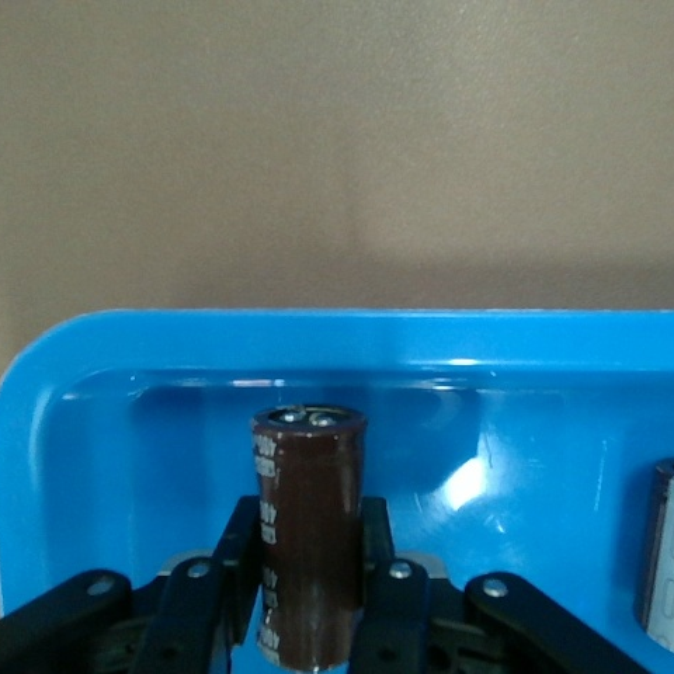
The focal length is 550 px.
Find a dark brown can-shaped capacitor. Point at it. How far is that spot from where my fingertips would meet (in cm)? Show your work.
Where the fingertips would meet: pixel (311, 548), depth ≈ 16.4 cm
Dark brown can-shaped capacitor: pixel (308, 541), depth ≈ 12.6 cm
Ahead = object depth - fingertip depth = 12.6 - 16.4 = -3.8 cm
Right of the fingertips ≈ 0.2 cm
Down from the fingertips ≈ -1.6 cm
Straight-line distance = sqrt(ahead^2 + right^2 + down^2) = sqrt((-3.8)^2 + 0.2^2 + (-1.6)^2) = 4.1 cm
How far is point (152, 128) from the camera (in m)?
0.151
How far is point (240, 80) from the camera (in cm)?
14.9
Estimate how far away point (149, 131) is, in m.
0.152
